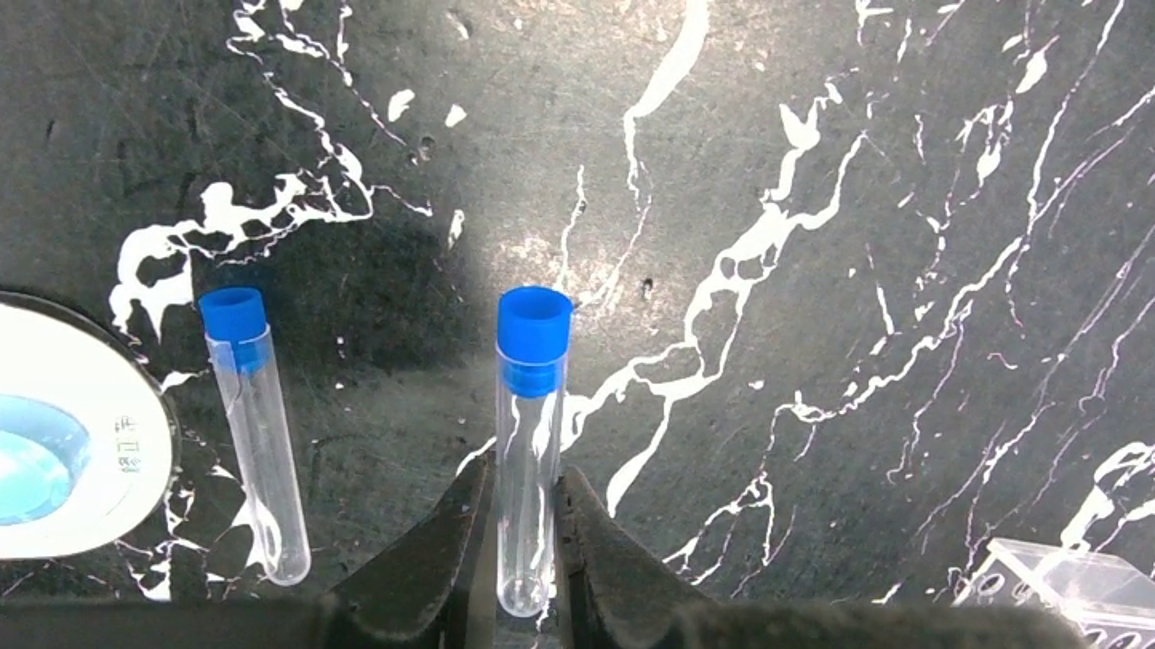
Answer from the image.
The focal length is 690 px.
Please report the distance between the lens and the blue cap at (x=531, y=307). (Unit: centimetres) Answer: 12 cm
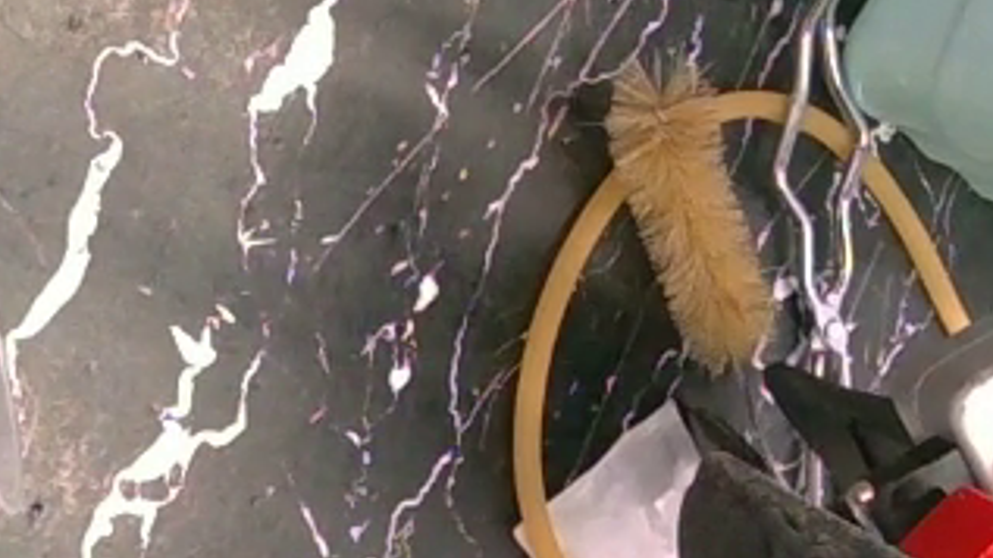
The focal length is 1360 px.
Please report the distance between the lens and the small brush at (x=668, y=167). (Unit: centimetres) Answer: 36 cm
